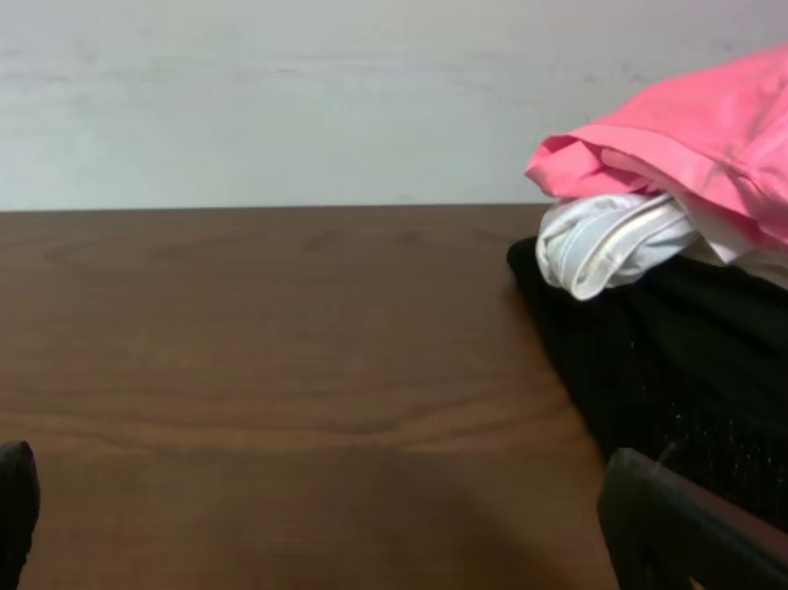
The gap from the gripper tips to the pink cloth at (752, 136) is around 258mm.
I need to move sideways to line up with the garment at (720, 380), and the move is 190mm to the right.
Projected onto the approach axis, the distance from the fingertips to the garment at (720, 380) comes to 155mm.
